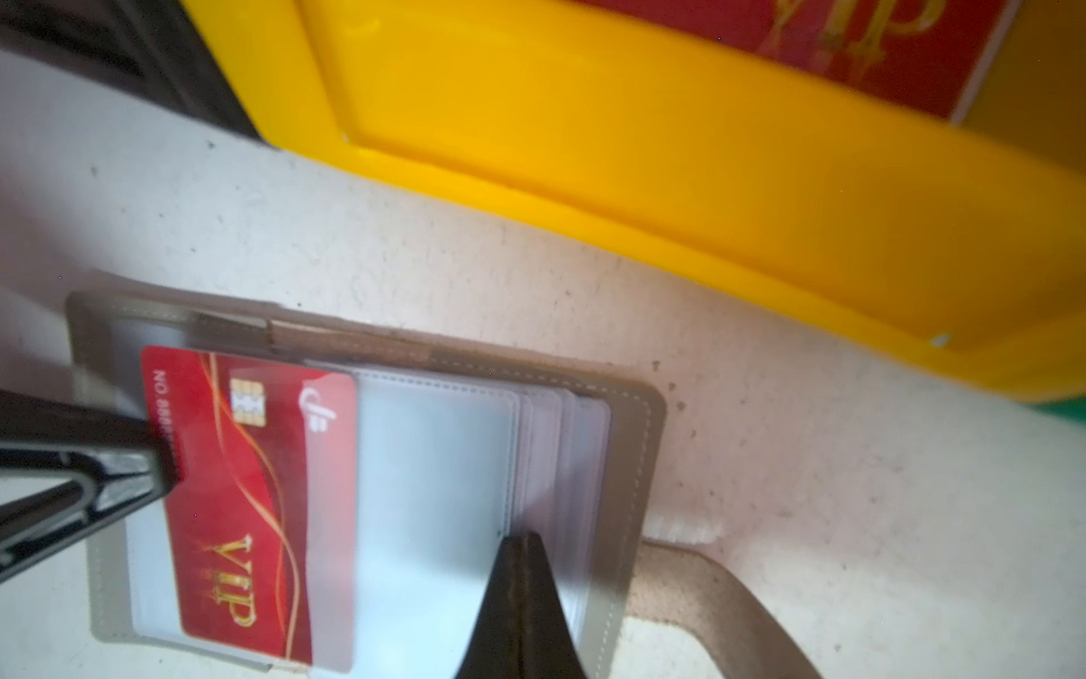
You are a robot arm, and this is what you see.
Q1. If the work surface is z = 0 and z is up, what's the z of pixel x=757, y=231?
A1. ~37 mm

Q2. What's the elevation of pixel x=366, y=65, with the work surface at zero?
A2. ~41 mm

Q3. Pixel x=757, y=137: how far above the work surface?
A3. ~43 mm

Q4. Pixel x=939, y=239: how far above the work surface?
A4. ~41 mm

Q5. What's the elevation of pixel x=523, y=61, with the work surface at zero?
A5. ~43 mm

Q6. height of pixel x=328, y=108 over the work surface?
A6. ~38 mm

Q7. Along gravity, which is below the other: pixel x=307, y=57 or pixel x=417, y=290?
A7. pixel x=417, y=290

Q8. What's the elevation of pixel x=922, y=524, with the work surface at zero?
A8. ~0 mm

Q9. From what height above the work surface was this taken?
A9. ~90 mm

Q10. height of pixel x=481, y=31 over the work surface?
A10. ~44 mm

